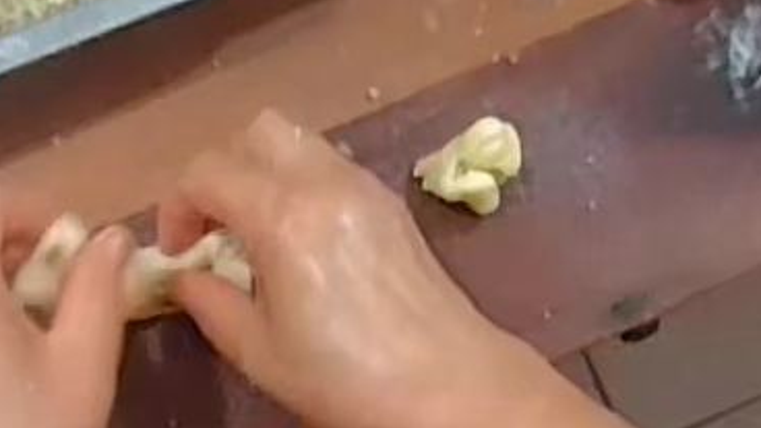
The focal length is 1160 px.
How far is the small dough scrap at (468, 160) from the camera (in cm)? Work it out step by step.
Edge pixels: (421, 192), (515, 127)
Physical size ~ 4.4 cm
Size in the image = sqrt((515 - 421)**2 + (192 - 127)**2) = 114 px
Distance = focal length * physical size / size in the image = 1160 * 4.4 / 114 = 44.8 cm
